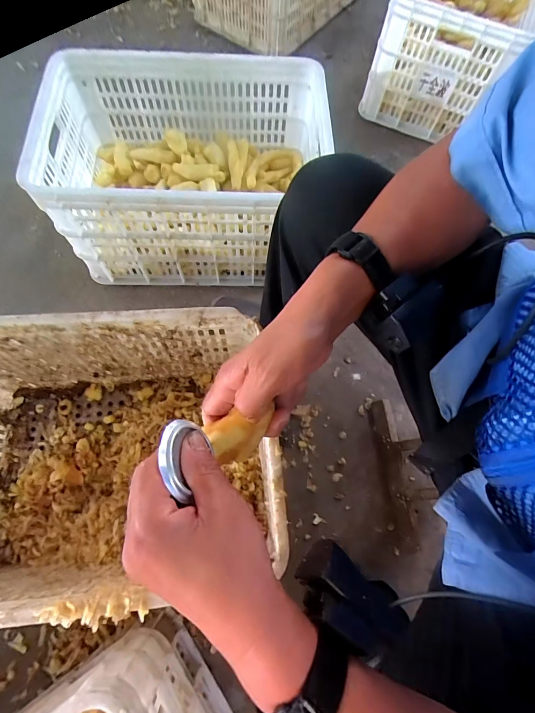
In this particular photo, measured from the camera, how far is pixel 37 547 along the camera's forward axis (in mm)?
619

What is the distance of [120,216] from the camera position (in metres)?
0.632

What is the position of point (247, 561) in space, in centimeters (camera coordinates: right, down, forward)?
(-1.2, 12.2, 21.1)

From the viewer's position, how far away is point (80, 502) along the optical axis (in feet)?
2.106

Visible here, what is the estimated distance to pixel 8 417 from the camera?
68.5 centimetres

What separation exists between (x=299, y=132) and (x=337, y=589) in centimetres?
92.3

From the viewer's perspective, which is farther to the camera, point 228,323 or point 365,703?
point 228,323

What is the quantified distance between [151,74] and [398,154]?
843 millimetres

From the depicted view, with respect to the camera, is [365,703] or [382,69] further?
[382,69]

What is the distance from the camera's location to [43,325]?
0.491 metres

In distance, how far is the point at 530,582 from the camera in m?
0.289

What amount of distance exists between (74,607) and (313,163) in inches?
21.03

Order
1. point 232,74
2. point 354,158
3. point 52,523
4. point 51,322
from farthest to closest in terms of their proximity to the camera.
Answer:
point 232,74 > point 52,523 > point 51,322 > point 354,158

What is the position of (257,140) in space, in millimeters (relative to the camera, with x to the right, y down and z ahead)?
(-26, -532, 871)

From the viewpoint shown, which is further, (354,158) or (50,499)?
(50,499)

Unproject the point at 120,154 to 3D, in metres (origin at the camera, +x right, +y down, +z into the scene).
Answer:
(-0.336, -0.463, 0.811)

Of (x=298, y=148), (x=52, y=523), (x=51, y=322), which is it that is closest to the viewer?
(x=51, y=322)

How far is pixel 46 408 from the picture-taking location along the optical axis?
0.715 m

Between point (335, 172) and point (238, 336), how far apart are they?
0.284 meters

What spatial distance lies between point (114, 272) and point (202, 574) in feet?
2.410

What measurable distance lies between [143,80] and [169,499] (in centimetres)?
81.7

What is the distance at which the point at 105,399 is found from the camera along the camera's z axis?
0.729 m

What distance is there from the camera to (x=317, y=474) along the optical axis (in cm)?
72.3
